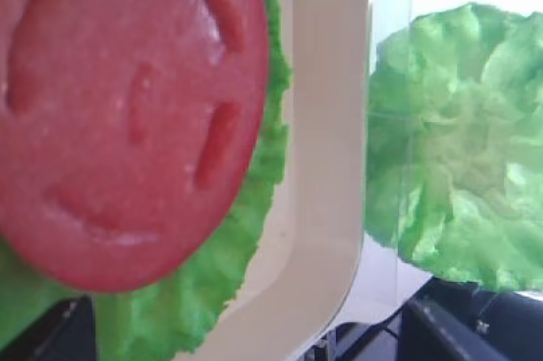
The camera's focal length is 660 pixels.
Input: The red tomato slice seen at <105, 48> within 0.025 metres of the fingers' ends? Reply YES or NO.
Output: NO
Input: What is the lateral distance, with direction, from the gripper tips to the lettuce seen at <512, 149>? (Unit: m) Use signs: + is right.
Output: +0.103
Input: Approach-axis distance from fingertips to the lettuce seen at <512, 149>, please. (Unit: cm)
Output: 13.5
